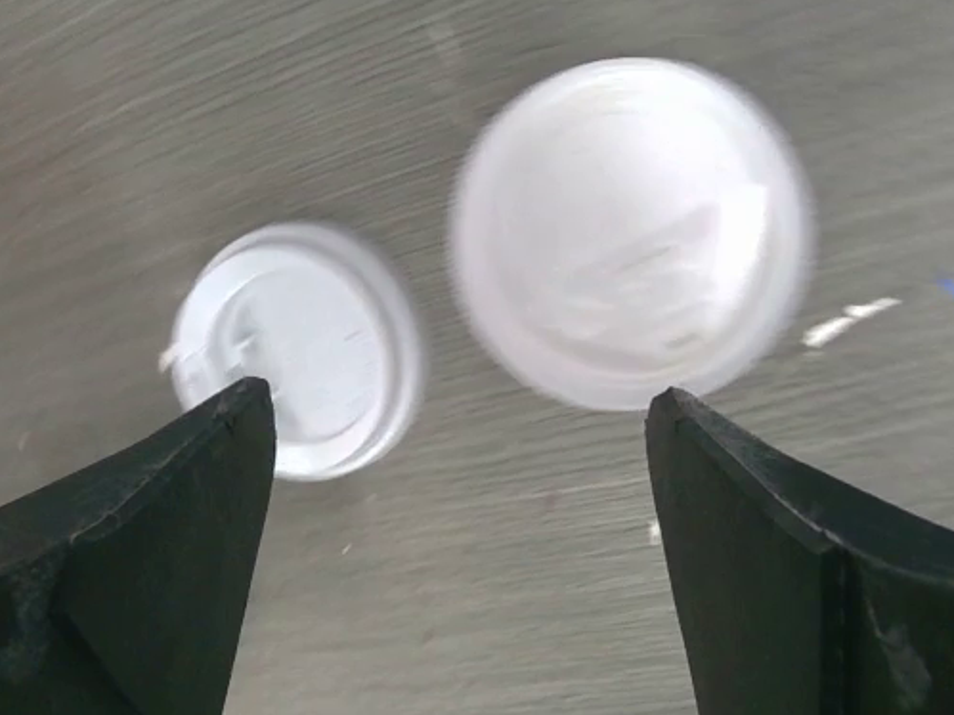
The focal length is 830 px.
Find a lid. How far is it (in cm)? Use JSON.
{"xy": [635, 203], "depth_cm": 22.6}
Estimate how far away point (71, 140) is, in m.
0.303
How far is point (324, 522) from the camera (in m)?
0.301
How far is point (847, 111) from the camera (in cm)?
23.1
